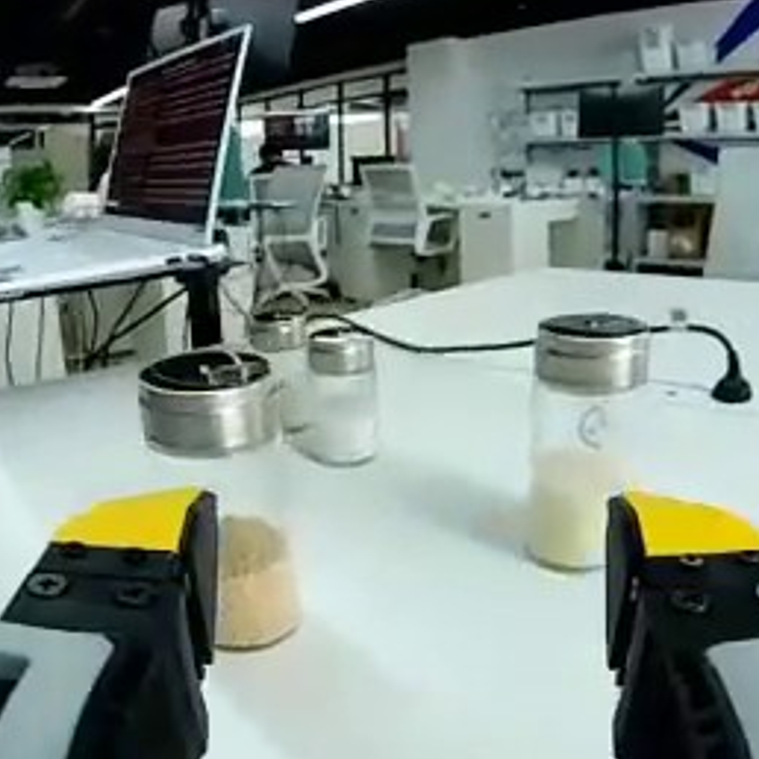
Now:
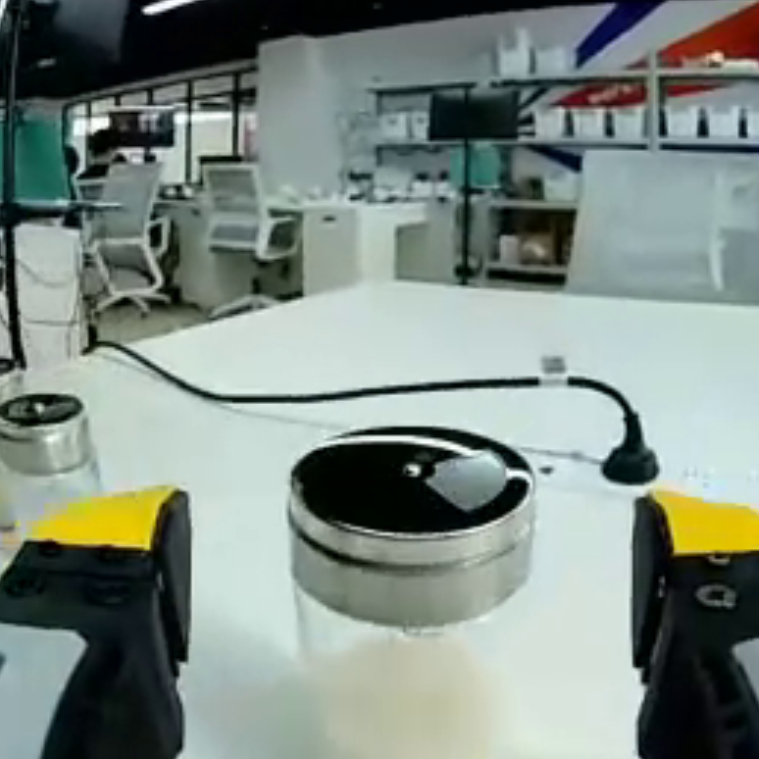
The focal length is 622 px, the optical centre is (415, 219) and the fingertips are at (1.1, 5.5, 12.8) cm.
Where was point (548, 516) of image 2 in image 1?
[672, 429]
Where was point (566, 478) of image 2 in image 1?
[685, 400]
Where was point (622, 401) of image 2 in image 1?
[726, 342]
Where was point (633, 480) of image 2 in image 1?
[733, 400]
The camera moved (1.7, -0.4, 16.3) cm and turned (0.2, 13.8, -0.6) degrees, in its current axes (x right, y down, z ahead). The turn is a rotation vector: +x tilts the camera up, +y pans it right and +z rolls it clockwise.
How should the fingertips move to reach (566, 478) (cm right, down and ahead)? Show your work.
In image 1: (685, 400)
Lens distortion: large, but it has little effect on this depth
Corrected for the turn = (685, 400) rotated by (-0.2, -13.8, 0.6) degrees = (519, 392)
Parallax in y = 392 - 478 = -86 px
Pixels from centre = 392 - 219 = 173 px
Depth = (focal length · move down - pixels from centre · move ahead) / parallax = (622 · (-0.4) - 173 · 16.3) / (-86) = (-248.8 - 2819.9) / (-86) = -3068.7 / (-86) = 35.7 cm
Right of the camera ≈ 9.4 cm
Down from the camera ≈ 16.2 cm
Offset = (right, down, depth) - fingertips = (9.4, 16.2, 35.7) - (1.1, 5.5, 12.8) = (8.3, 10.7, 22.9) cm
Between the fingers? no
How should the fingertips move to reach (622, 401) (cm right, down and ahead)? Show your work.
In image 1: (726, 342)
Lens distortion: too large to triangulate
Depth by eye ≈ 35.3 cm
Right of the camera ≈ 12.6 cm
Down from the camera ≈ 11.2 cm
Offset = (right, down, depth) - fingertips = (12.6, 11.2, 35.3) - (1.1, 5.5, 12.8) = (11.5, 5.7, 22.5) cm
Between the fingers? no
